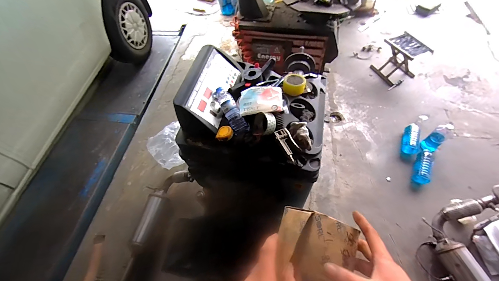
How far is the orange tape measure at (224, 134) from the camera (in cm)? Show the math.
Edge pixels: (216, 133), (233, 133)
Physical span ≈ 6.5 cm
Span in pixels = 233 - 216 = 17 px
Focal length ≈ 220 px
Depth = focal length × physical span / span in pixels = 220 × 6.5 / 17 = 84.1 cm
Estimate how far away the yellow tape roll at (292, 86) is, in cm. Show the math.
Edge pixels: (282, 85), (306, 85)
Physical span ≈ 10.2 cm
Span in pixels = 306 - 282 = 24 px
Depth = focal length × physical span / span in pixels = 220 × 10.2 / 24 = 93.5 cm
